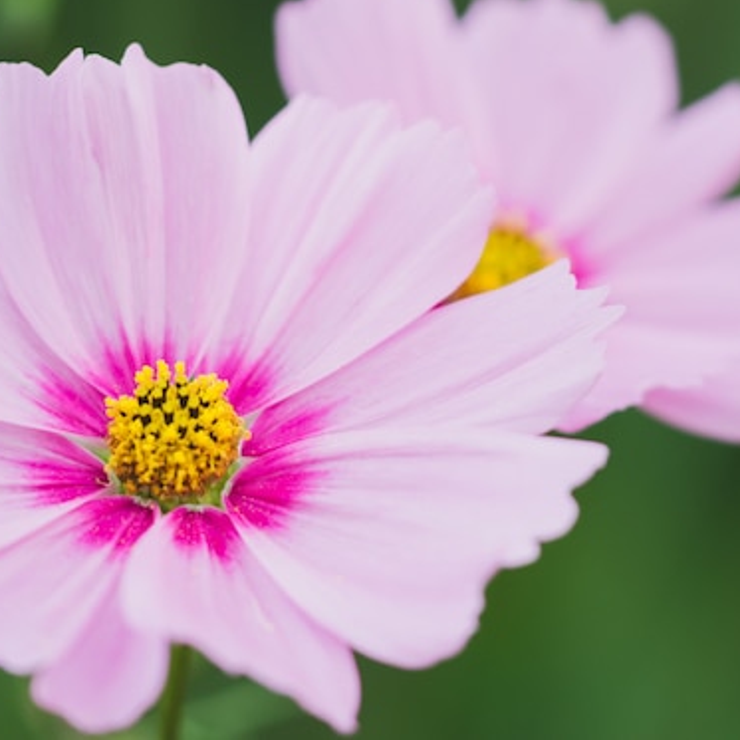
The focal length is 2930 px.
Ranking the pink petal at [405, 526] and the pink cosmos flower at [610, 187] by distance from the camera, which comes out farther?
pink cosmos flower
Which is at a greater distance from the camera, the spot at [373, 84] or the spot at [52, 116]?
spot at [373, 84]
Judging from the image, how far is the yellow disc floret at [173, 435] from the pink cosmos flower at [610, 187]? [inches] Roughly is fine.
3
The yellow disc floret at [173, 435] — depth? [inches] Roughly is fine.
10
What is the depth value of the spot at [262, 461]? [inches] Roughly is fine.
10
